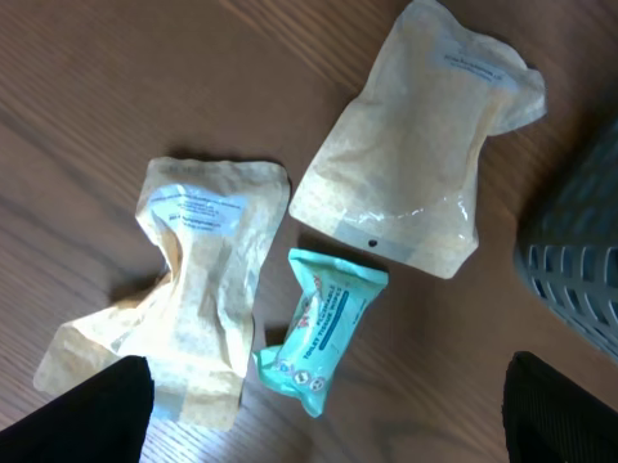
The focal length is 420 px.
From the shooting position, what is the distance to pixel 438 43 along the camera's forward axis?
0.330 m

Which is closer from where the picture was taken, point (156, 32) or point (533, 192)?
point (156, 32)

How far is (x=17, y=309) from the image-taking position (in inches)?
13.71

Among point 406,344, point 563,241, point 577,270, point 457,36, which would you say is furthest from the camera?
point 406,344

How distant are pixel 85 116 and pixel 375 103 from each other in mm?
243

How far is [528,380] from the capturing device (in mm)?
85

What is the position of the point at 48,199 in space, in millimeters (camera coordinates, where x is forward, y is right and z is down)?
(348, -220, -27)

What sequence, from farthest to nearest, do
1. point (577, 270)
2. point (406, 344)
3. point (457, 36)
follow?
point (406, 344) > point (457, 36) > point (577, 270)

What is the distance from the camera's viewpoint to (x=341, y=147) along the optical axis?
34.3cm

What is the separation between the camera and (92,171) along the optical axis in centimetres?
35.0

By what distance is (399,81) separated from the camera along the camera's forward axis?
342 millimetres

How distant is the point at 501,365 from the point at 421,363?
7.4 centimetres

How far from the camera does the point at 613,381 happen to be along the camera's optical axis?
38.7 cm

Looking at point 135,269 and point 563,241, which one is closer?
point 563,241

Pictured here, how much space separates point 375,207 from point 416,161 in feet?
0.159

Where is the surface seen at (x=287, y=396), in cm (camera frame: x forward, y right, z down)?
(36.6, -1.9, 14.5)

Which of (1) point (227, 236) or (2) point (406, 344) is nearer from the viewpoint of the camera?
(1) point (227, 236)

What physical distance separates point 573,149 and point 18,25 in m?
0.496

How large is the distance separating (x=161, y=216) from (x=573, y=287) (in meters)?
0.285

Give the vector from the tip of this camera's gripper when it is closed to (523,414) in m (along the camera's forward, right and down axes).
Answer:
(-0.009, 0.046, 0.004)

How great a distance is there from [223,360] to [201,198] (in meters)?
0.140

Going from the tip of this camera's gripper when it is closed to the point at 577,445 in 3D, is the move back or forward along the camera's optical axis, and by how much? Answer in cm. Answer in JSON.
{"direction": "back", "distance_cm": 2.6}

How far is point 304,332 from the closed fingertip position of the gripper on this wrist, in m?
0.228

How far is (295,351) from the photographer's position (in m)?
0.321

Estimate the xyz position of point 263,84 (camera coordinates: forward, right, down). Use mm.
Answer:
(359, -40, -127)

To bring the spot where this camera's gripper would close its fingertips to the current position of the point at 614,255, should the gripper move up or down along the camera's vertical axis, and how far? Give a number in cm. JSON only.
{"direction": "up", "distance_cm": 2.0}

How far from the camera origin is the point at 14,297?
348mm
